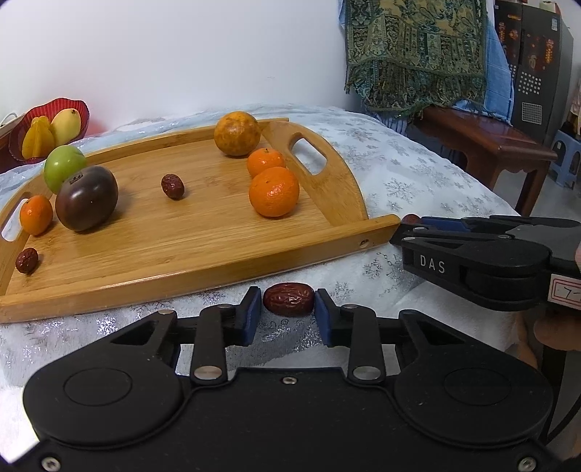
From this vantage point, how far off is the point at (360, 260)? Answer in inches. It's roughly 7.7 in from the lens.
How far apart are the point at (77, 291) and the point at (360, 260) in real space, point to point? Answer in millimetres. The distance is about 197 mm.
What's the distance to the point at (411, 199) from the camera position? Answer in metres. 0.268 m from the camera.
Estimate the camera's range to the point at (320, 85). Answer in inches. Roughly 27.9 in.
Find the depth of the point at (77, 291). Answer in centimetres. About 12.7 cm from the camera.
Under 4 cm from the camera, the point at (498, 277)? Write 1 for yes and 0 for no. 0
